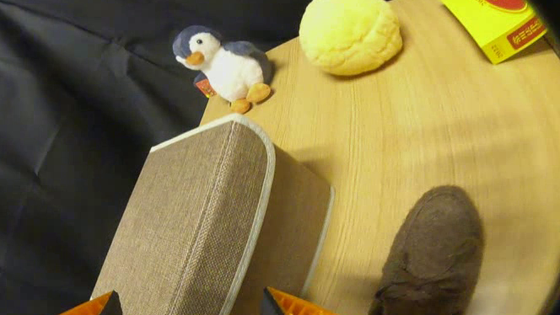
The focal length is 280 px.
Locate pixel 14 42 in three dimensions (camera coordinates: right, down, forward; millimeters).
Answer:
(-846, -518, 546)

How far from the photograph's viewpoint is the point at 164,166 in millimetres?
291

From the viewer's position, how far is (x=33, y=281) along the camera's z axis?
475 mm

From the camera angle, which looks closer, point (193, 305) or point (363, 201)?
point (193, 305)

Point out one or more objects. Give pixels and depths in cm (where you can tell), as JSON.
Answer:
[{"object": "table", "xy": [444, 121]}, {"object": "box", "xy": [300, 205], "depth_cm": 29.4}, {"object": "penguin", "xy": [224, 66], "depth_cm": 51.1}, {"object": "bun", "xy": [351, 33], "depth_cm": 33.8}, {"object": "carton", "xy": [494, 8]}]

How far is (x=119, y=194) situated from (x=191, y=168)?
676 mm

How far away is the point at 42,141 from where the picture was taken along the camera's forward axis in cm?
60.7

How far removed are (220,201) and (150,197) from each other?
0.121m

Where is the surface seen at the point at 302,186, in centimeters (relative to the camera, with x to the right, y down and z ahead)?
(2.5, 3.5, 29.9)

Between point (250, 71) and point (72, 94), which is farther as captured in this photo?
point (72, 94)

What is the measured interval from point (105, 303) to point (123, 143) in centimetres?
85.4

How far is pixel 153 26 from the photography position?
0.754 meters

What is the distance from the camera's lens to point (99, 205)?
0.699 metres

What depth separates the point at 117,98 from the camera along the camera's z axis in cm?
83.0

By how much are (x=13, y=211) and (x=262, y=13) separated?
0.955 meters

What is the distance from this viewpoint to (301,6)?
599 mm

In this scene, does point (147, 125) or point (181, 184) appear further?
point (147, 125)

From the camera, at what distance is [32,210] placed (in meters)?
0.540
